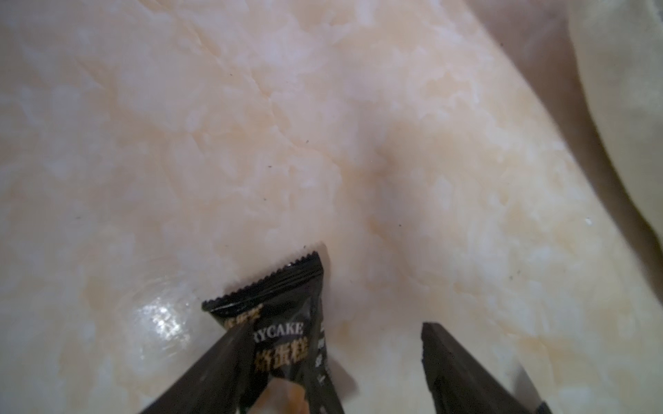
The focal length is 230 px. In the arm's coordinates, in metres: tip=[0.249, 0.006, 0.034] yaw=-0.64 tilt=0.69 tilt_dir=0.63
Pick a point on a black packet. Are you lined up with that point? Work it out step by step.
Black packet: at (283, 322)
Going straight down, the gripper lands at: (328, 326)
Error right in the image ~ -0.021 m
Error up in the image ~ 0.004 m
Image right, in the arm's axes = (cos(yaw), sin(yaw)) = (cos(-0.64), sin(-0.64)) = (0.802, -0.597)
Image up, in the arm's axes = (-sin(yaw), cos(yaw)) = (0.597, 0.802)
Move = error right * image right + error up * image up = -0.021 * (0.802, -0.597) + 0.004 * (0.597, 0.802) = (-0.014, 0.016) m
New position = tip + move = (0.249, 0.006) + (-0.014, 0.016) = (0.235, 0.022) m
Distance to move = sqrt((-0.014)**2 + 0.016**2) = 0.021 m
Lined up (within 0.02 m)? 0.021 >= 0.02, so no
